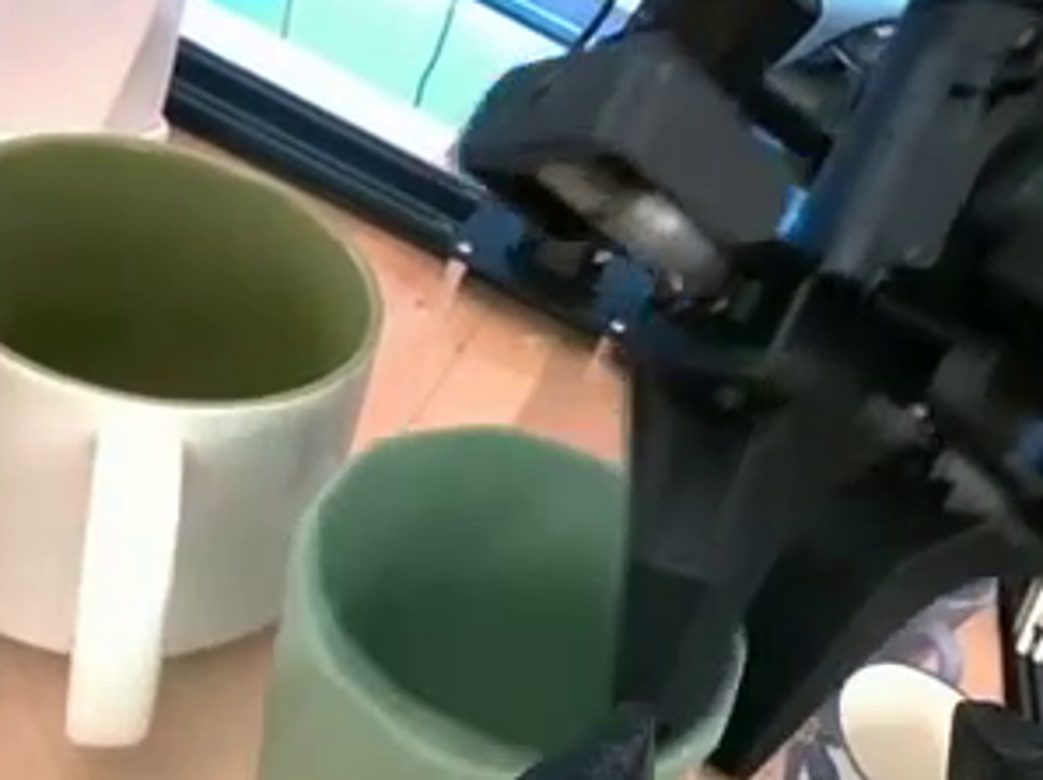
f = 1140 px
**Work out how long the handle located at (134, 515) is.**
About 67 mm

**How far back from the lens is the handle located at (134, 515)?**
About 217 mm

